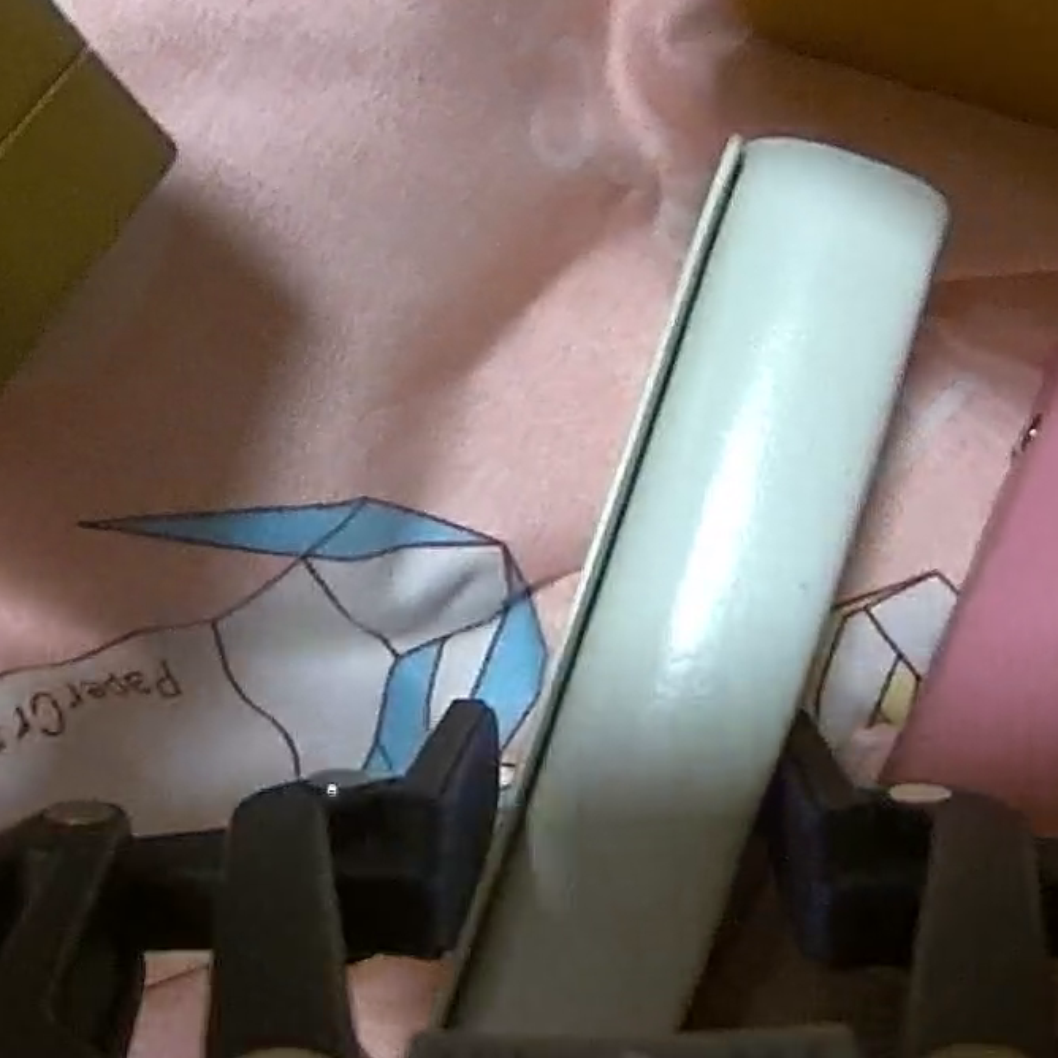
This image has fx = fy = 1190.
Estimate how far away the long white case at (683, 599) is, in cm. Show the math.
Physical size ~ 2.6 cm
Opposite edges: (587, 568), (816, 644)
Size in pixels = sqrt((816 - 587)**2 + (644 - 568)**2) = 241 px
Distance = focal length * physical size / size in pixels = 1190 * 2.6 / 241 = 12.8 cm
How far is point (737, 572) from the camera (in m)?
0.125
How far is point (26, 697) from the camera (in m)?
0.138
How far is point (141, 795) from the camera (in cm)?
14.0
